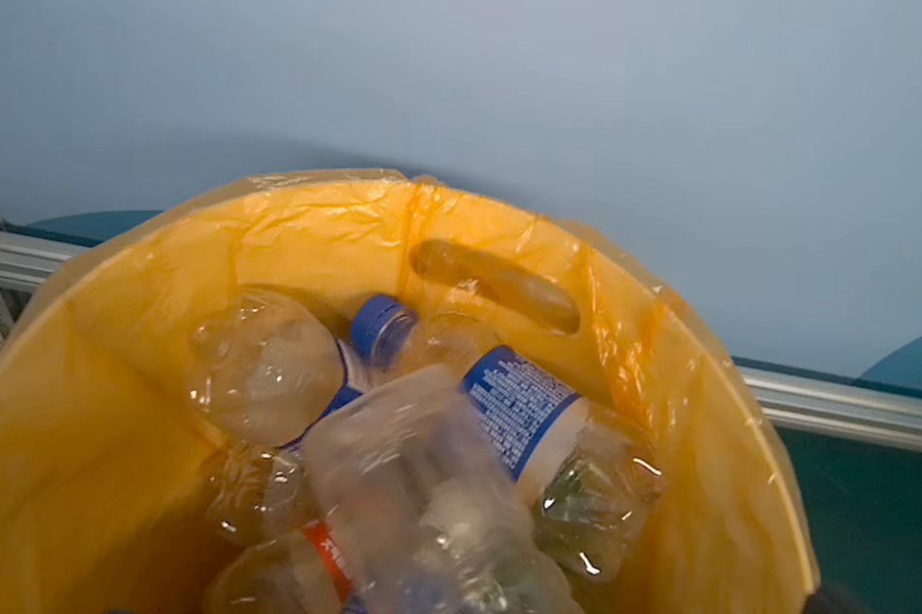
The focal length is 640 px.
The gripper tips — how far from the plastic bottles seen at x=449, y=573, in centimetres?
around 12.6 cm
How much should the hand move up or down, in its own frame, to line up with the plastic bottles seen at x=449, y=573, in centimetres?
9.7 cm down
